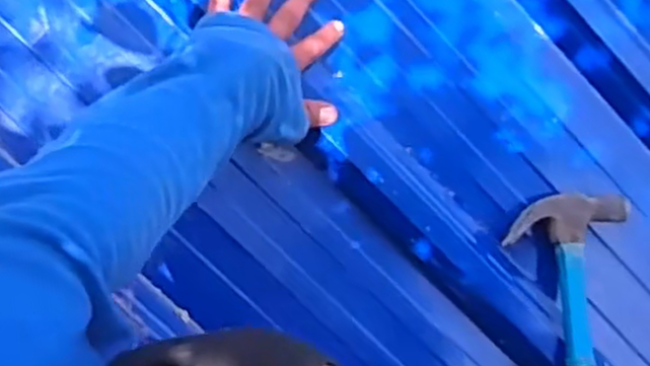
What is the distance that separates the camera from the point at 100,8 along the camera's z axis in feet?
2.201

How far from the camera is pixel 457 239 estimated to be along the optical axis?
0.716 metres

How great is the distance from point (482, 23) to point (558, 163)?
0.156m

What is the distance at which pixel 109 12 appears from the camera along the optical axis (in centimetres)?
67.2

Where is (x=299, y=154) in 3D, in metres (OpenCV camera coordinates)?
(-0.023, -0.025, 0.708)

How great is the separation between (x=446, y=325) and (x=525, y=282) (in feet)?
0.287

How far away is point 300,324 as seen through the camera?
2.317 ft

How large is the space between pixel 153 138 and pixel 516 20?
445 millimetres

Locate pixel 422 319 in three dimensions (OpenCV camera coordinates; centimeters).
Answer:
(9.3, 13.1, 72.7)

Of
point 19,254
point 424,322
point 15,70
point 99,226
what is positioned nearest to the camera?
point 19,254

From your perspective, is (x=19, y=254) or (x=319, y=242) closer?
(x=19, y=254)

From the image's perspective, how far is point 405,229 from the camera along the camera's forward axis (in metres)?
0.714

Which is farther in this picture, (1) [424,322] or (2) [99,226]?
(1) [424,322]

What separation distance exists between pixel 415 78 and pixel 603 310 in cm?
30.6

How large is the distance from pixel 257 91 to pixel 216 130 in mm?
71

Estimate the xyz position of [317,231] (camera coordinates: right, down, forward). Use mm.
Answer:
(-7, 46, 714)

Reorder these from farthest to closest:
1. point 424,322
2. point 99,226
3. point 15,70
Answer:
point 424,322 → point 15,70 → point 99,226

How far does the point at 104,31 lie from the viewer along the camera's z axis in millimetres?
672

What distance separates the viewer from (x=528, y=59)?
2.478 ft

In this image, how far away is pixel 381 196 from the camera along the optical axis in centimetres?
70.8

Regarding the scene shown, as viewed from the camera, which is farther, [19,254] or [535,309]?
[535,309]

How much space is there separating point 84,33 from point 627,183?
1.771ft

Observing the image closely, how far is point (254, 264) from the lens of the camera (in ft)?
2.294
